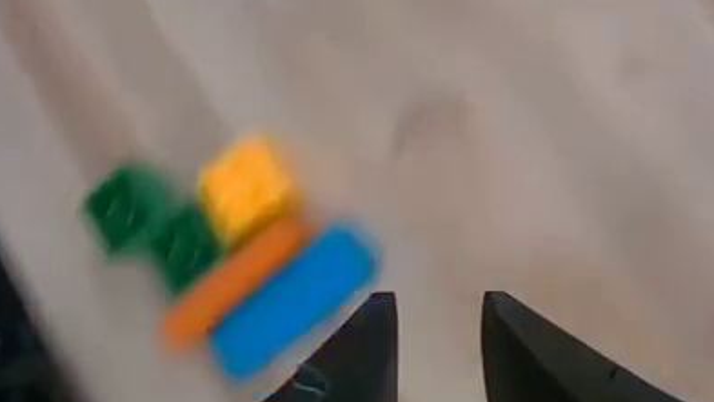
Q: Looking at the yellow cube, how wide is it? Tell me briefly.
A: Maybe 3.8cm.
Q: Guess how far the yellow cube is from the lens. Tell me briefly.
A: 23.6cm, roughly.
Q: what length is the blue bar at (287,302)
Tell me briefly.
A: Looks like 8.0cm.
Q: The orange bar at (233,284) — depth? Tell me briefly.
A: 23.5cm.
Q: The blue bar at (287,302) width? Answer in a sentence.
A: I'd say 2.5cm.
